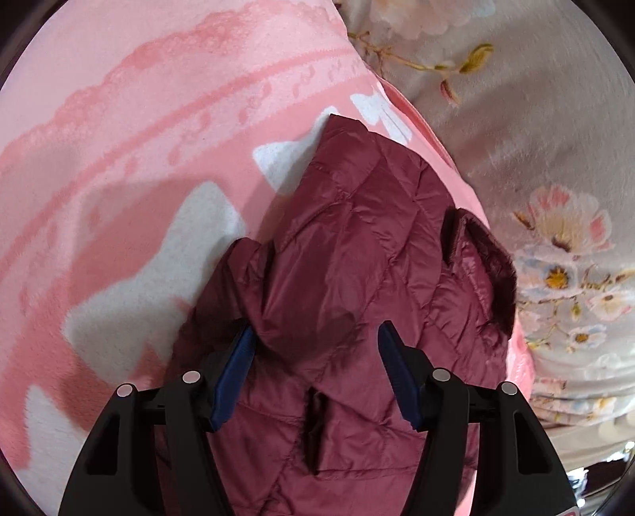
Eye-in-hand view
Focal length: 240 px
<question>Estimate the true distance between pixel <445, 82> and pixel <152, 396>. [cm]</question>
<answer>Best guess: 43.0cm.</answer>
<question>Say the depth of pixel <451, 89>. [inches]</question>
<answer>Somewhere near 9.7in.</answer>
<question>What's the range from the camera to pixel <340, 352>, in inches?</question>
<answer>5.5in from the camera.</answer>
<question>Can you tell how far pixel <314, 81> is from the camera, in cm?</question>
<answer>It's roughly 17.9cm from the lens.</answer>
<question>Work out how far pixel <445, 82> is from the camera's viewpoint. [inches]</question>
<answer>Pixel <445, 82> sits about 9.6in away.</answer>
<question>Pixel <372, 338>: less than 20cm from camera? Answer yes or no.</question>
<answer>Yes</answer>
